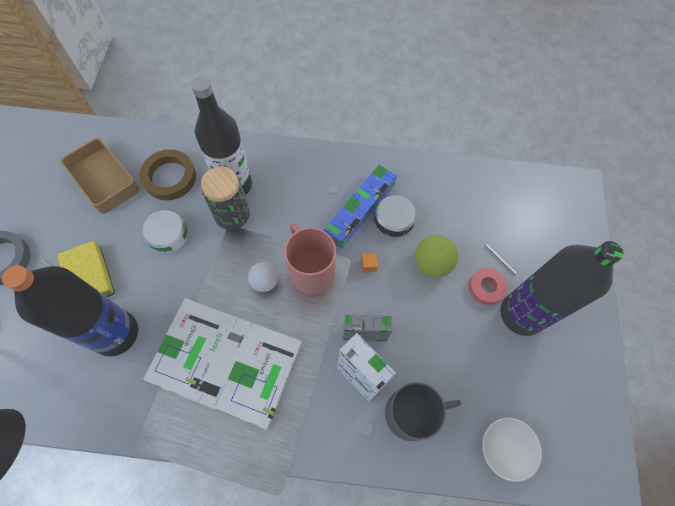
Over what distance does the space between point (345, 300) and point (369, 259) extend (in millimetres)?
93

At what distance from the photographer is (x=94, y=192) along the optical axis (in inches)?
39.45

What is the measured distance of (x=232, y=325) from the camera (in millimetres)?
882

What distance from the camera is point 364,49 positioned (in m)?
2.04

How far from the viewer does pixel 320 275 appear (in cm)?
84.1

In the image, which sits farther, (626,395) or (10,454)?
(626,395)

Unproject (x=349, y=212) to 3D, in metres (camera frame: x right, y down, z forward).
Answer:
(0.025, -0.081, 0.959)

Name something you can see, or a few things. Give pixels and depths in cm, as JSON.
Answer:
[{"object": "mug", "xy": [310, 259], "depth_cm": 95.3}, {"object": "bottle", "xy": [561, 287], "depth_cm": 70.2}]

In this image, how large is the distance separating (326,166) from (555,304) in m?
0.54

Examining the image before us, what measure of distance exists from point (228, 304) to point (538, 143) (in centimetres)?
148.2

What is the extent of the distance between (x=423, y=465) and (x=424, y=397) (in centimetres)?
11.3

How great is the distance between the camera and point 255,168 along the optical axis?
3.406 ft

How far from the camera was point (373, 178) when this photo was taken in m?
0.99

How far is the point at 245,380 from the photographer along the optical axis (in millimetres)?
844

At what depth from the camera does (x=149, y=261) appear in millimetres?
949

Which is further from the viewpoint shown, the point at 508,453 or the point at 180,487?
the point at 180,487

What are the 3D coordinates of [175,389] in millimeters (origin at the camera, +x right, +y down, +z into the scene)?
(-283, 239, 835)

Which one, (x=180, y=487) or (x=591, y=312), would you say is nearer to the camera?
(x=591, y=312)
